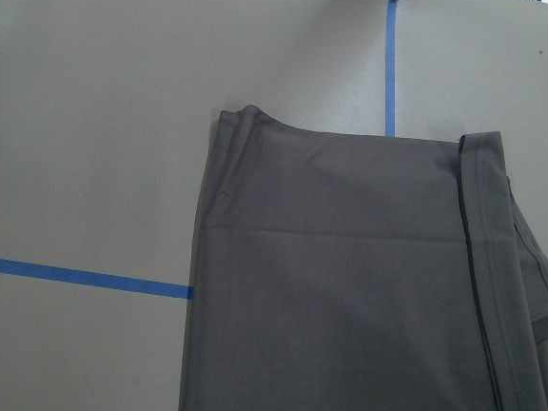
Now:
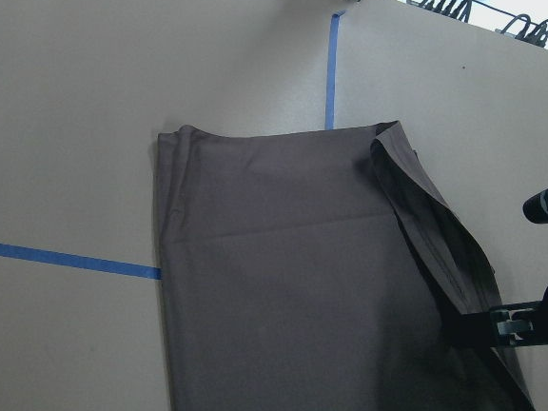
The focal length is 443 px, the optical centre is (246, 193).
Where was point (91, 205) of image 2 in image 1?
[132, 220]
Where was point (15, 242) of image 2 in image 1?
[52, 262]
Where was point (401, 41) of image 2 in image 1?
[467, 25]
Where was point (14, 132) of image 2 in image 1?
[49, 142]
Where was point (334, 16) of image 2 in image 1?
[391, 1]
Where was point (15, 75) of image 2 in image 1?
[49, 81]
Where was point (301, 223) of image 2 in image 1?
[362, 235]
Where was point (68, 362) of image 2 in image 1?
[110, 396]
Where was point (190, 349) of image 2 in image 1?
[243, 381]
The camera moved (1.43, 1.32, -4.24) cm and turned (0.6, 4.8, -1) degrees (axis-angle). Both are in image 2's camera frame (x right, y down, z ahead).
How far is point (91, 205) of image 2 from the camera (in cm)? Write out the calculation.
Same point in image 1: (132, 220)
Lens distortion: small
Without the rotation = (132, 220) rotated by (-0.6, -4.8, 1) degrees = (91, 223)
Disparity in y = 223 − 205 = 18 px
Pixels from centre = 223 − 193 = 30 px
Depth = (focal length × move down − pixels from centre × move ahead) ÷ disparity = (443 × 1.32 − 30 × (-4.24)) ÷ 18 = (584.76 − (-127.2)) ÷ 18 = 711.96 ÷ 18 = 39.6 cm
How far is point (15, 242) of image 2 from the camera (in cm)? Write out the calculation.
Same point in image 1: (52, 262)
Lens distortion: small
Without the rotation = (52, 262) rotated by (-0.6, -4.8, 1) degrees = (4, 266)
Disparity in y = 266 − 242 = 24 px
Pixels from centre = 266 − 193 = 73 px
Depth = (focal length × move down − pixels from centre × move ahead) ÷ disparity = (443 × 1.32 − 73 × (-4.24)) ÷ 24 = (584.76 − (-309.52)) ÷ 24 = 894.28 ÷ 24 = 37.3 cm
